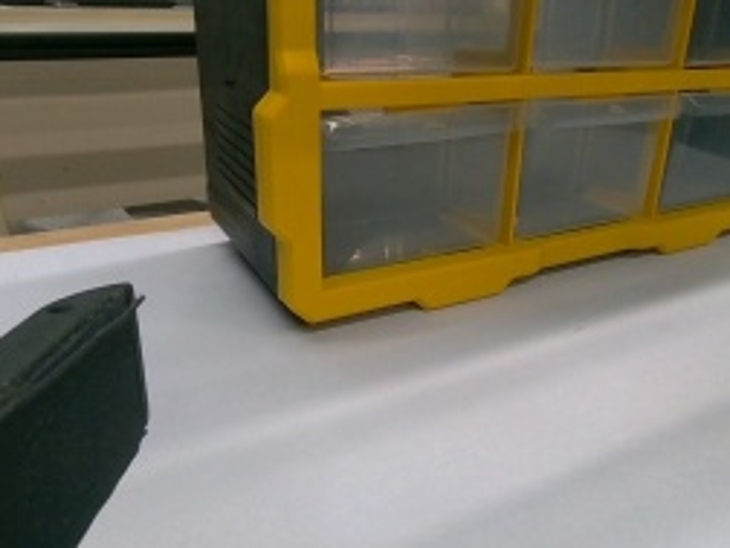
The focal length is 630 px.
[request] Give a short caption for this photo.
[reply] Small-parts organizer on a white surface
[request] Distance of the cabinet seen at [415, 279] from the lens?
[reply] 32.4 cm
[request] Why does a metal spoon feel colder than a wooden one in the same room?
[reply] Metal conducts heat away from your hand faster than wood does.
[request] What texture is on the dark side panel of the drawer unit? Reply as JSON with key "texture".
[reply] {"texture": "horizontal ridges"}
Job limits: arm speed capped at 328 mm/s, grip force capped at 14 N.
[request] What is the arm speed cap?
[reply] The arm speed is capped at 328 mm/s.
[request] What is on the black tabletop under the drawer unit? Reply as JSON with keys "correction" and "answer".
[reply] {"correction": "the tabletop is white, not black", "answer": "the drawer unit rests on a white surface"}
